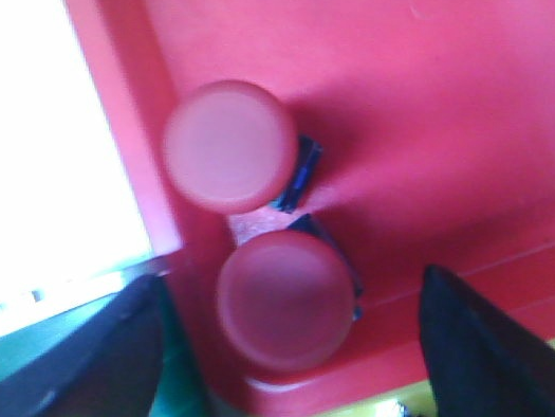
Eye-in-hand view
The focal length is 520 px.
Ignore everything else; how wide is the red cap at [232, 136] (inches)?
1.4 inches

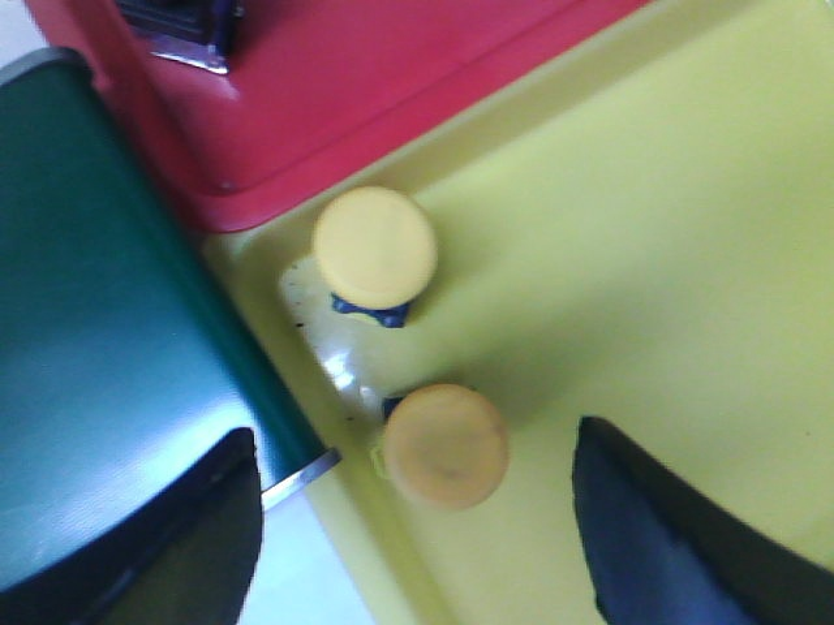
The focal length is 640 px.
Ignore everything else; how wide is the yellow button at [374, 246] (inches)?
1.4 inches

